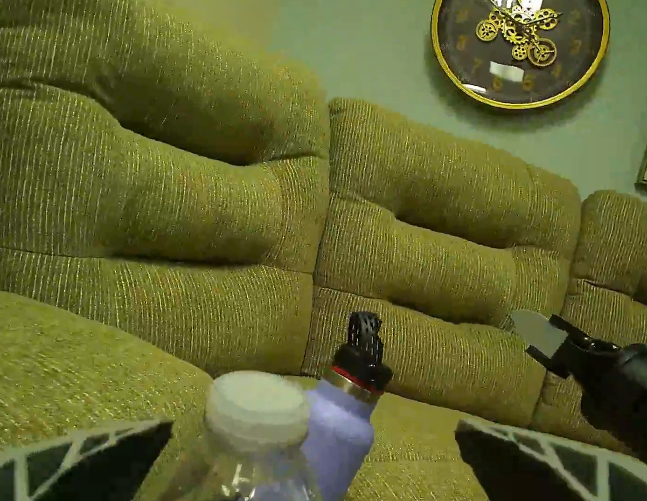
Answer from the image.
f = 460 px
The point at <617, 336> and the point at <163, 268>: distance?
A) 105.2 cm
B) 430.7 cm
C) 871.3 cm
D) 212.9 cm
A)
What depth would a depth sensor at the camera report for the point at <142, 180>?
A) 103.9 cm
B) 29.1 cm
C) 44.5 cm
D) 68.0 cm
D)
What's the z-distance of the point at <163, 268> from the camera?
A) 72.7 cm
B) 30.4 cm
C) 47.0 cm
A)
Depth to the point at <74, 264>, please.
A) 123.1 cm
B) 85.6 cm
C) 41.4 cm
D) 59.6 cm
D)
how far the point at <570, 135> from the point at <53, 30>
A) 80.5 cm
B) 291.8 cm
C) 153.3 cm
C)
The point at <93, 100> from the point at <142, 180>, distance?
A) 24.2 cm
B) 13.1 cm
B)
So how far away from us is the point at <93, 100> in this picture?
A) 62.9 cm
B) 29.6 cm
A)
